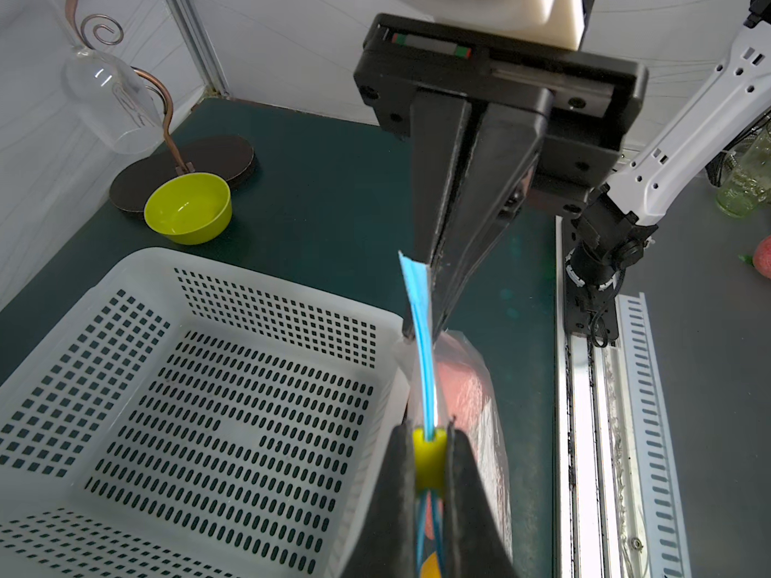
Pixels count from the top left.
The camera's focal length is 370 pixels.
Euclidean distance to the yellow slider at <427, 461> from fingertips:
1.0 centimeters
